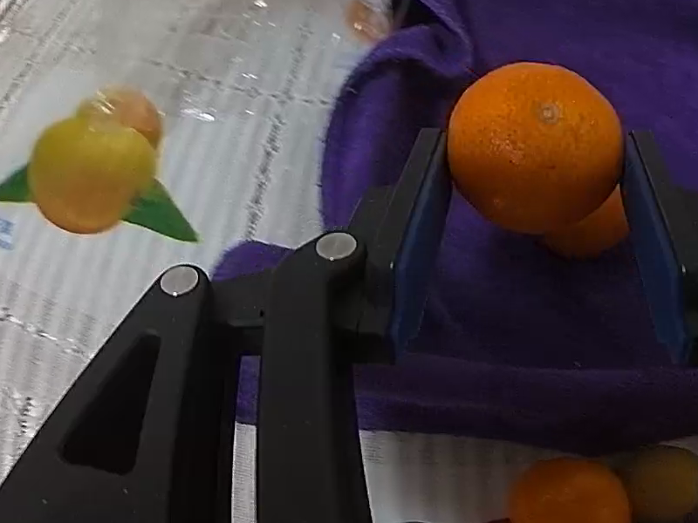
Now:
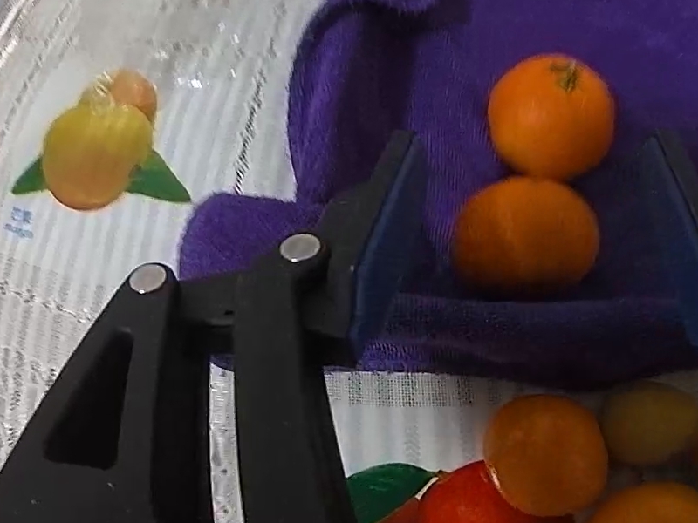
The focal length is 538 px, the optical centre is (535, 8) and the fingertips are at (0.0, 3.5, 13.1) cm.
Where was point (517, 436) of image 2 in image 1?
[548, 496]
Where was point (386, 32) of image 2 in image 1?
[417, 94]
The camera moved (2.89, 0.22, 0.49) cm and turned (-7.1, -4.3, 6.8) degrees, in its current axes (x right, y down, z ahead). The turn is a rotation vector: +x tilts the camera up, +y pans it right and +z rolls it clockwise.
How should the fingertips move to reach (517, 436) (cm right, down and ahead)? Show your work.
In image 1: (548, 496)
Lens distortion: too large to triangulate
Depth by eye ≈ 9.9 cm
Right of the camera ≈ -0.4 cm
Down from the camera ≈ 10.4 cm
Offset = (right, down, depth) − fingertips = (-0.4, 10.4, 9.9) − (0.0, 3.5, 13.1) = (-0.4, 6.9, -3.2) cm
Between the fingers? no
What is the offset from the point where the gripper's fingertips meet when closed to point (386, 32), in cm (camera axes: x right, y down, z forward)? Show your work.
In image 1: (417, 94)
Lens distortion: small
Without the rotation = (417, 94) rotated by (7.1, 4.3, -6.8) degrees = (467, 37)
Parallax in x = 467 − 386 = 81 px
Pixels from centre = 467 − 535 = -68 px
Depth = (focal length × move right − pixels from centre × move ahead) ÷ parallax = (538 × 2.89 − (-68) × 0.49) ÷ 81 = (1554.82 − (-33.32)) ÷ 81 = 1588.14 ÷ 81 = 19.6 cm
Right of the camera ≈ -5.6 cm
Down from the camera ≈ 0.9 cm
Offset = (right, down, depth) − fingertips = (-5.6, 0.9, 19.6) − (0.0, 3.5, 13.1) = (-5.6, -2.6, 6.5) cm
Between the fingers? no
